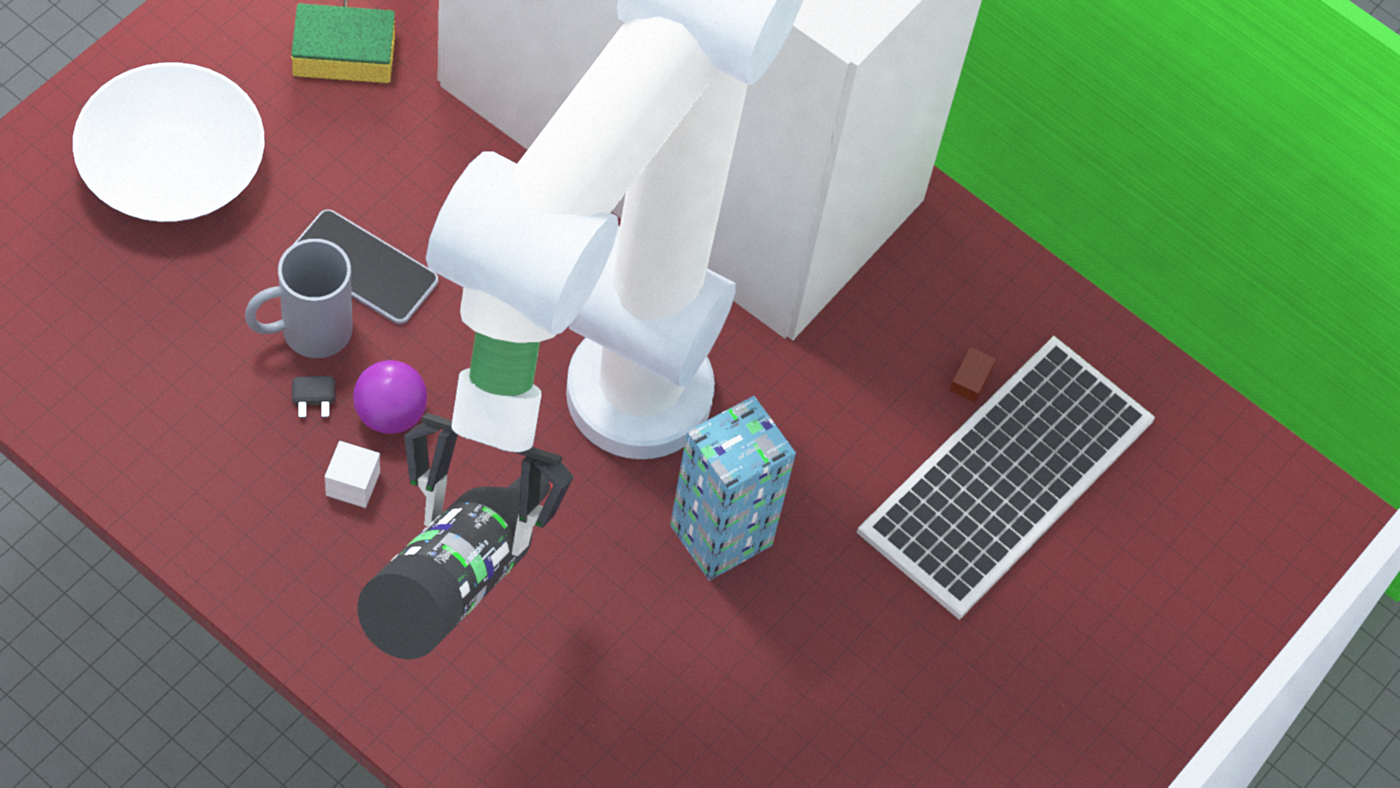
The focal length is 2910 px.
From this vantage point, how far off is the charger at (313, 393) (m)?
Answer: Close to 2.80 m.
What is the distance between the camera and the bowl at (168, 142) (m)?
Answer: Somewhere near 2.94 m.
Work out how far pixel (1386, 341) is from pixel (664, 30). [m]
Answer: I'd say 1.31 m.
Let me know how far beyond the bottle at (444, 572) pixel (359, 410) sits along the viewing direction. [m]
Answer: Something like 0.40 m.
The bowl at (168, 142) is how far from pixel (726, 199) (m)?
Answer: Roughly 0.59 m in a straight line.
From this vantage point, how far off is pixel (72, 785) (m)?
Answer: I'd say 3.38 m.
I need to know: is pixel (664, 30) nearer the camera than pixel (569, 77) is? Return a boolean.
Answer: True
